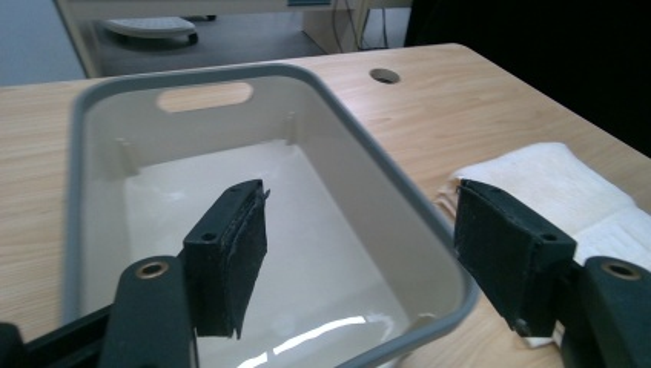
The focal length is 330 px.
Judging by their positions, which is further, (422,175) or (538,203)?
(422,175)

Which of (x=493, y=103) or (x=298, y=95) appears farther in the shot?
(x=493, y=103)

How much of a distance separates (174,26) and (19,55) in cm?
72.2

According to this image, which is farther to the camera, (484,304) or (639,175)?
(639,175)

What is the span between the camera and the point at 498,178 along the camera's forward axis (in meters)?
0.298

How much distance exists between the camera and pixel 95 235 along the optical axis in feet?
0.617

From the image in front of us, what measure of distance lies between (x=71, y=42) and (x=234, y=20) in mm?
1083

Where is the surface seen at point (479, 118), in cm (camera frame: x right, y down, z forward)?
(21.7, -9.3, 46.9)

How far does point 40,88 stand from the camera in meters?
0.388

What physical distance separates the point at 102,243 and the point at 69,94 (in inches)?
11.41

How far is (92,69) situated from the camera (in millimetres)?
1207

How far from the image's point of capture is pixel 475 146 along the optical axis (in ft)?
1.374

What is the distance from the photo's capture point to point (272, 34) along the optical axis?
6.358 feet

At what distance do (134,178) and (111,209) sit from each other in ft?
0.244

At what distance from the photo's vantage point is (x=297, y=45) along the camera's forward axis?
6.176 feet

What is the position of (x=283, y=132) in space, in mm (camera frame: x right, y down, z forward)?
(-46, -56, 364)

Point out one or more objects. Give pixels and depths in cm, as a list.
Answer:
- towel (553, 184): 30.5 cm

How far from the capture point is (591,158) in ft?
1.426
